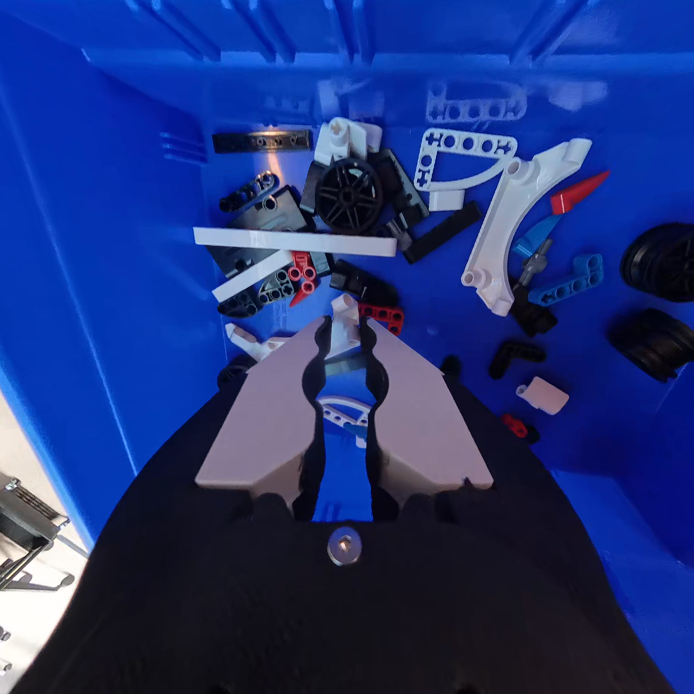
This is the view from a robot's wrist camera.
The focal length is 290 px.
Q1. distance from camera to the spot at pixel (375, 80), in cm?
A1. 9.2

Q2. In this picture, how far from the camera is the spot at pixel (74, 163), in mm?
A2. 96

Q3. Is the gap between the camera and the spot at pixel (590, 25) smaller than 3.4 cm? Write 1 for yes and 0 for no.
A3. 0

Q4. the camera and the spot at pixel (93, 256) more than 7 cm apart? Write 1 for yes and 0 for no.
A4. 1

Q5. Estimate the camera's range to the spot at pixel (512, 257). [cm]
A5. 14.4

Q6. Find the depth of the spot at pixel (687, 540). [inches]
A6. 5.8

